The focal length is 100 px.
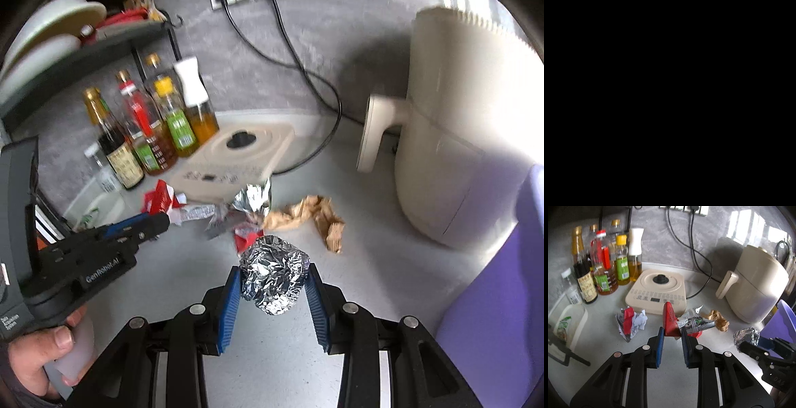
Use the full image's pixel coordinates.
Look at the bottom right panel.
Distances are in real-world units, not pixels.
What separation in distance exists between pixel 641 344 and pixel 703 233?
0.419m

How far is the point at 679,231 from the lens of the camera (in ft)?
0.921

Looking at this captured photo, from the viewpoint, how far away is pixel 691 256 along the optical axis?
1.162 ft

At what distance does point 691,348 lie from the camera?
0.257ft

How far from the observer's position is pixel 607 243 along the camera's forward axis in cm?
18.4

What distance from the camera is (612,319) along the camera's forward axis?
0.215 metres

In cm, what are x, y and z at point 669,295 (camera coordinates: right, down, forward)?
(-0.6, -3.1, 27.7)

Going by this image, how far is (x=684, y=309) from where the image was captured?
245 millimetres

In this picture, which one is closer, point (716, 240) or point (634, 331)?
point (634, 331)

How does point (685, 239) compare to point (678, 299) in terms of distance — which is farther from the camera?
point (685, 239)

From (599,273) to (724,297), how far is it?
1.590 feet

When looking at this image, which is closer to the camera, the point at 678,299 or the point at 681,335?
the point at 681,335

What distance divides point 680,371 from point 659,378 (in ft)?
0.140

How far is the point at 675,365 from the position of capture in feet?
0.537

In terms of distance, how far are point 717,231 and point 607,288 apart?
1.508ft

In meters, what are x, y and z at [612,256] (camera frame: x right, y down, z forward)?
(-0.191, -0.160, 0.237)

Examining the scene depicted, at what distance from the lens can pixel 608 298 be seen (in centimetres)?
26.5
